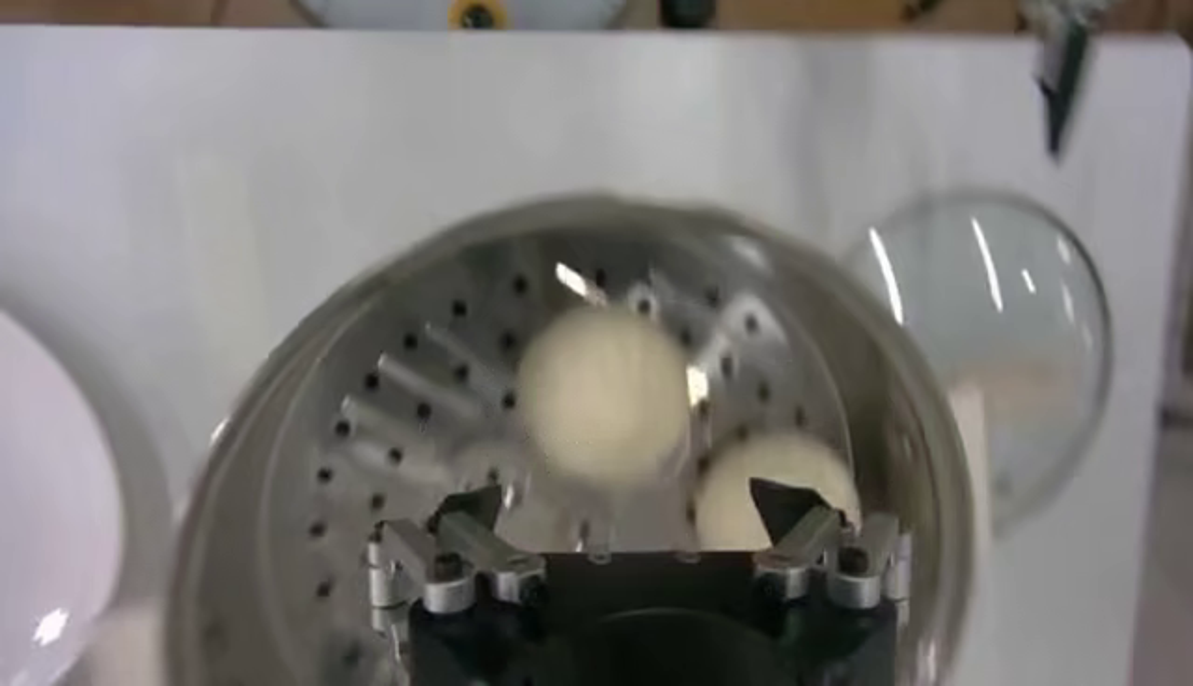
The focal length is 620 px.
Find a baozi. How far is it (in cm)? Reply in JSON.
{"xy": [603, 396], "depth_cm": 24.1}
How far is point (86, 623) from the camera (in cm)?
36.8
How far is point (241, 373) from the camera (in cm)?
38.6
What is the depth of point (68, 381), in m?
0.344
